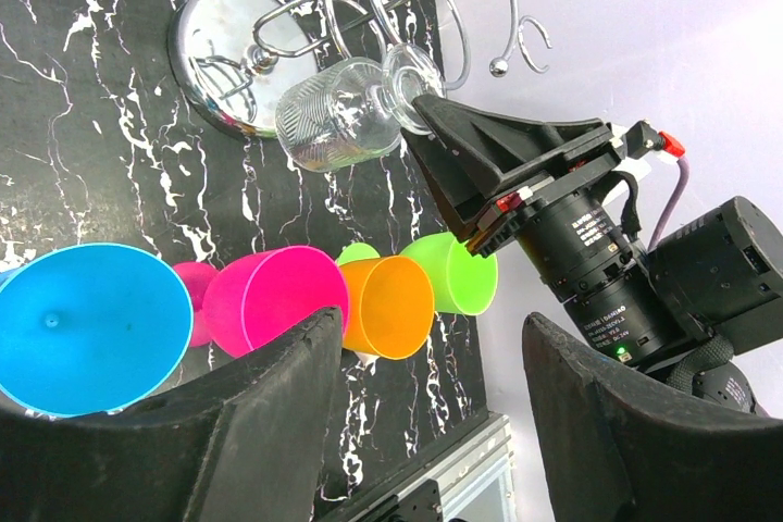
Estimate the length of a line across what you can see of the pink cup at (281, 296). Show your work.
Real size ≈ 9.7 cm
Edge pixels: (203, 316), (344, 281)
Size in the image = √((344 − 203)² + (316 − 281)²) = 145 px
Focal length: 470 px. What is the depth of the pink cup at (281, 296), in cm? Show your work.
Depth = focal length × real size ÷ size in the image = 470 × 9.7 ÷ 145 = 31.4 cm
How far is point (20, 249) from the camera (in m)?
0.325
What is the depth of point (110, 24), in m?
0.371
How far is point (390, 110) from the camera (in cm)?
29.0
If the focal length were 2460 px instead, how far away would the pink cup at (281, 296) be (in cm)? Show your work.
Depth = focal length × real size ÷ size in the image = 2460 × 9.7 ÷ 145 = 164.6 cm
